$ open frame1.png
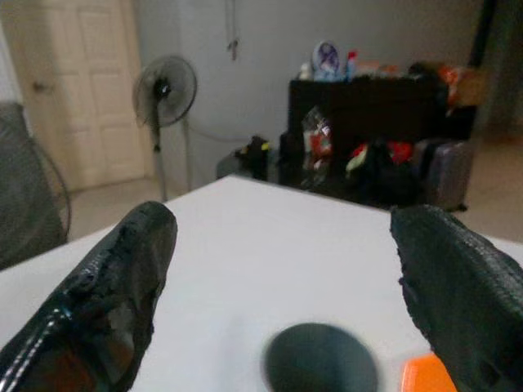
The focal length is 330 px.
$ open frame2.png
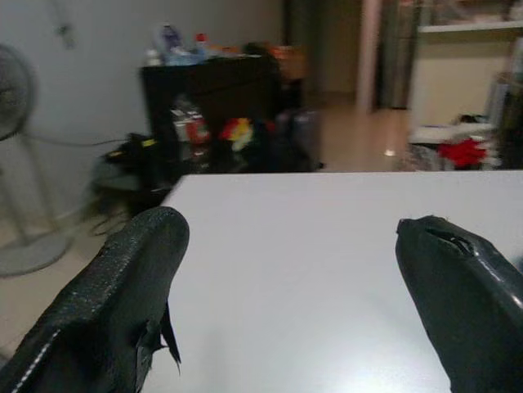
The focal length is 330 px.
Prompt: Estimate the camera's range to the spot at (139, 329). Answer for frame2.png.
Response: 0.070 m

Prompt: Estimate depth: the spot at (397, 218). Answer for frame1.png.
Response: 0.093 m

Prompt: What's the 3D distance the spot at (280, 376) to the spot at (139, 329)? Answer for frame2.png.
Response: 0.253 m

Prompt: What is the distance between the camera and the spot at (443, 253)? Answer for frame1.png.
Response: 0.074 m

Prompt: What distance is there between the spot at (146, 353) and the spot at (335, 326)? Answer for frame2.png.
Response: 0.291 m

